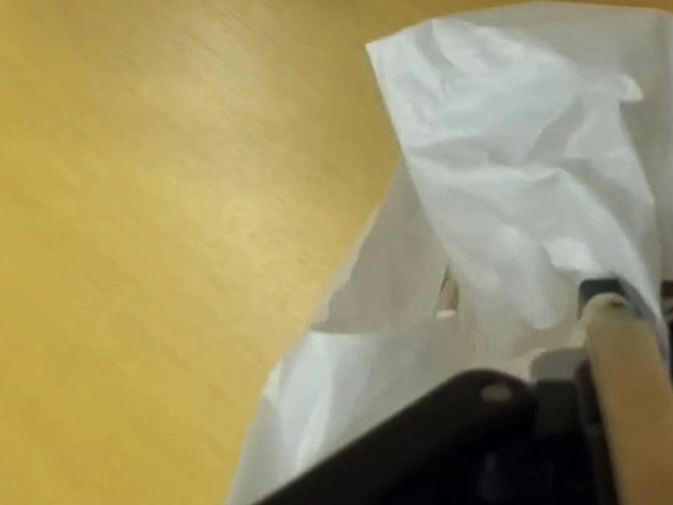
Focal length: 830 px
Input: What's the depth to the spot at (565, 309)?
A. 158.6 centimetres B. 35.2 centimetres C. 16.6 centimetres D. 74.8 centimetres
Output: C
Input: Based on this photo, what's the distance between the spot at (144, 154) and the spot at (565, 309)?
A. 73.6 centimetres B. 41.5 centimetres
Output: B
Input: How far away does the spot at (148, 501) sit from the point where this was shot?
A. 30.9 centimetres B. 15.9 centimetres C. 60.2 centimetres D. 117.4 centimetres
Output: C
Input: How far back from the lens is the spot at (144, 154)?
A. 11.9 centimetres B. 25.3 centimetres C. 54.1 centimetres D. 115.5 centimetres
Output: C
